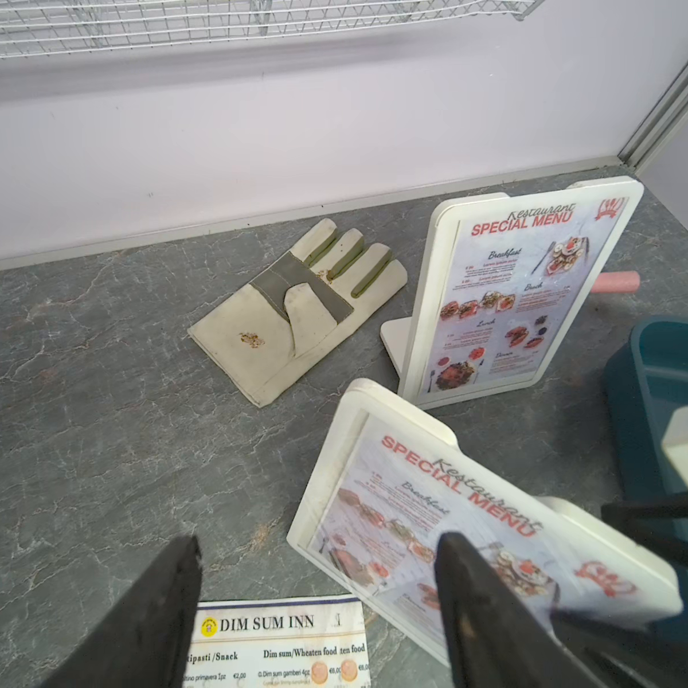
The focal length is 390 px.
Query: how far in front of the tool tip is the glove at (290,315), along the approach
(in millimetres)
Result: roughly 364 mm
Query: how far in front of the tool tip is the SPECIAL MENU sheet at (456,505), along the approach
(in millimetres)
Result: roughly 62 mm
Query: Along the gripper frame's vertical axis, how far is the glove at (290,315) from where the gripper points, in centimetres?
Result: down: 10 cm
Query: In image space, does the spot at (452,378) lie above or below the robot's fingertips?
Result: above
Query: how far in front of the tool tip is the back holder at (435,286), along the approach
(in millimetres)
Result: roughly 231 mm
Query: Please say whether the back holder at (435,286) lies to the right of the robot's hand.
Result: yep
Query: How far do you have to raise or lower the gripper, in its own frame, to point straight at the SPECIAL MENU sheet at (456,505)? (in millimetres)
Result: down: 54 mm
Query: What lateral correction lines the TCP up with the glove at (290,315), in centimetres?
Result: left: 2 cm
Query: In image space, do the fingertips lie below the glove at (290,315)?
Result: yep
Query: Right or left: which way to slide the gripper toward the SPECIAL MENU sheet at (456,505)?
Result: right
